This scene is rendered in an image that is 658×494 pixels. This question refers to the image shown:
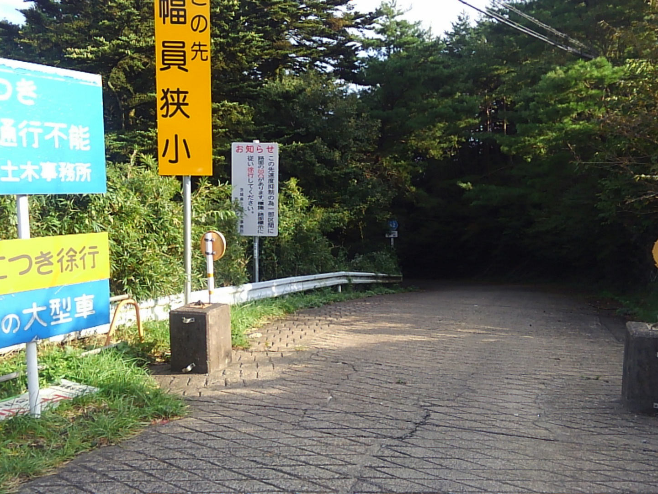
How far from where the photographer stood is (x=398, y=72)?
2474cm

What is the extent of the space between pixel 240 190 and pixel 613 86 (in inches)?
416

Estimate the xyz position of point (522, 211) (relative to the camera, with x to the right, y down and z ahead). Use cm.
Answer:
(862, -160, 2797)

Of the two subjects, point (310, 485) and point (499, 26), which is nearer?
point (310, 485)

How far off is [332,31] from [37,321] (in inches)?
845

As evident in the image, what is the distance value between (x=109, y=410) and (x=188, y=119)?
370cm

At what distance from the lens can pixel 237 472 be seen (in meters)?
3.79

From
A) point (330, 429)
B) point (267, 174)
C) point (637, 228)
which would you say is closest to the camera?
point (330, 429)

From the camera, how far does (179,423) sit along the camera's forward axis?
4701 mm

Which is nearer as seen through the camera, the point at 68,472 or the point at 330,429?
the point at 68,472

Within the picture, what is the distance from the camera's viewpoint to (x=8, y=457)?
3.92 metres

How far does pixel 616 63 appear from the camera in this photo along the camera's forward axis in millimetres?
18828

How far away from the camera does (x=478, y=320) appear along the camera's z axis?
417 inches

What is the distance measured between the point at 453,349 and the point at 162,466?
179 inches

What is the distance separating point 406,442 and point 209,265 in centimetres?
316

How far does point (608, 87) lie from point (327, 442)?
15945 millimetres

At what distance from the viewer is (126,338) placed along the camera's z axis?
686 centimetres

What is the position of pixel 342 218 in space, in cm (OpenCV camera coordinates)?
(44, -90, 1965)

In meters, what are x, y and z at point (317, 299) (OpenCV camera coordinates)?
(-0.23, 1.03, 12.31)

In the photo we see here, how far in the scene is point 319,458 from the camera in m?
4.01

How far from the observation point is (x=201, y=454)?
161 inches

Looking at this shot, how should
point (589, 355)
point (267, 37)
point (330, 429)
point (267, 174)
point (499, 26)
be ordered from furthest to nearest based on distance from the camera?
point (499, 26) → point (267, 37) → point (267, 174) → point (589, 355) → point (330, 429)
